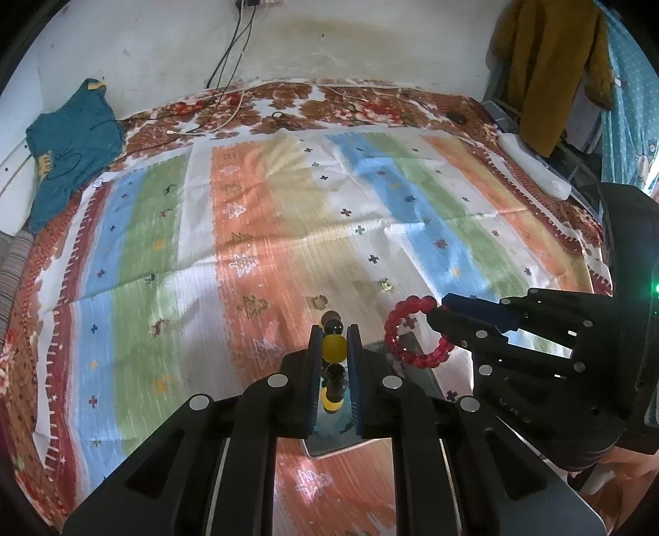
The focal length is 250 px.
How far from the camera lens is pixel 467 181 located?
0.61 m

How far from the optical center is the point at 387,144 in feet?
2.15

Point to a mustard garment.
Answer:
[548,70]

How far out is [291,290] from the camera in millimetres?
349

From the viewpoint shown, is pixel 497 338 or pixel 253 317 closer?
pixel 497 338

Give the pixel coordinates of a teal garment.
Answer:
[66, 144]

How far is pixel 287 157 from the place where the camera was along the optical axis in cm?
53.8

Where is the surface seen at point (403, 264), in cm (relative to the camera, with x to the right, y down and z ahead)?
(10.8, -1.2, 38.8)

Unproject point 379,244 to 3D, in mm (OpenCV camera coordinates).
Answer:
(74, -45, 409)

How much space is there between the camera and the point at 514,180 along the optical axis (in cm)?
70.3

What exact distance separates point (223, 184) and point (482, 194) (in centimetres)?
64.9

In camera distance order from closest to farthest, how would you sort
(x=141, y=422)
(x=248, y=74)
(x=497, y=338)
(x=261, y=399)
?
(x=261, y=399) < (x=497, y=338) < (x=141, y=422) < (x=248, y=74)

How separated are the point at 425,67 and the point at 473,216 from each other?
88.2cm

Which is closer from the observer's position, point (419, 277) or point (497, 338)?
point (497, 338)

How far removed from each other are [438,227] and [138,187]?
26.44 inches

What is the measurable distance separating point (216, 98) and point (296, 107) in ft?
1.05

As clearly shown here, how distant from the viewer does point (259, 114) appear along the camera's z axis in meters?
0.68

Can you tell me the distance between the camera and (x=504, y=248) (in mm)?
463

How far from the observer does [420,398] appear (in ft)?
0.22

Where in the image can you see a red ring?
(412, 332)

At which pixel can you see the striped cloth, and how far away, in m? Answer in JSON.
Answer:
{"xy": [255, 231], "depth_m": 0.405}
